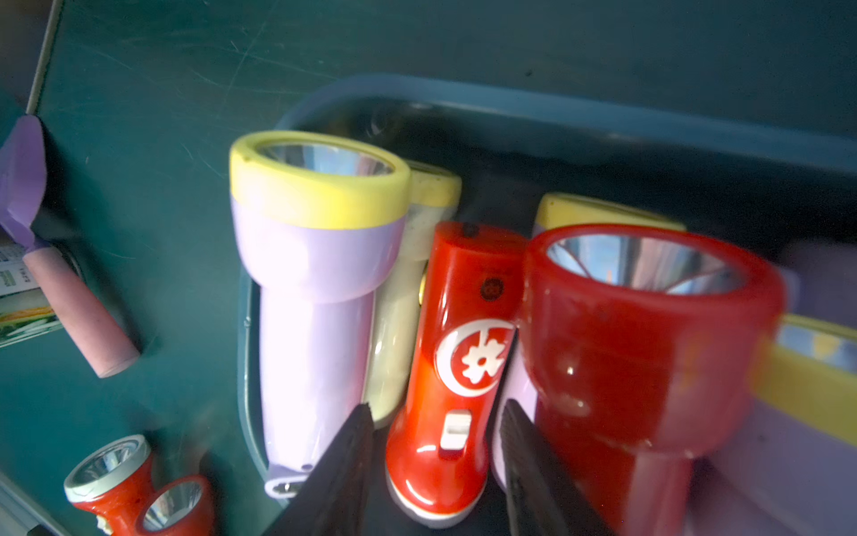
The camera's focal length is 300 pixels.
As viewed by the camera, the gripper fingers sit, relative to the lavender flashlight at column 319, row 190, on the right.
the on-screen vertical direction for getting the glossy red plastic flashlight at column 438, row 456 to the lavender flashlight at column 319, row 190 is up
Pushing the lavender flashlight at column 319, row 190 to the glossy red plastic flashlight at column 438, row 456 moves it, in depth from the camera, farther
